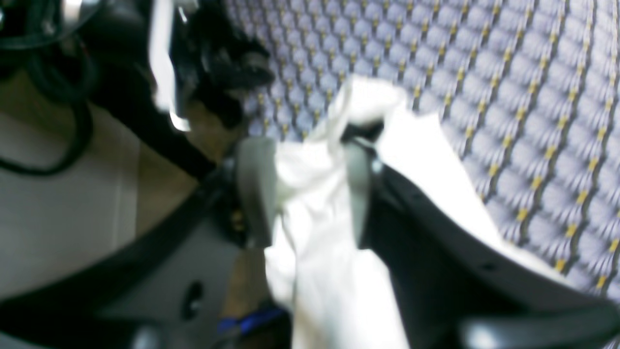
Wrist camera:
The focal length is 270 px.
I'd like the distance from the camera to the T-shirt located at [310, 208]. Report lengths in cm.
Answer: 23.2 centimetres
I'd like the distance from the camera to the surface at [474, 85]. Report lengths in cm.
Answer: 22.9 centimetres
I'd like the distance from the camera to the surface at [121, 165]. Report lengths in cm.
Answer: 144.4 centimetres
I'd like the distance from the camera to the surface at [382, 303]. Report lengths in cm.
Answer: 19.3 centimetres
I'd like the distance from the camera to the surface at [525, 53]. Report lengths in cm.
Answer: 22.3 centimetres
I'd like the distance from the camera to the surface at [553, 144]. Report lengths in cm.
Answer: 19.5 centimetres
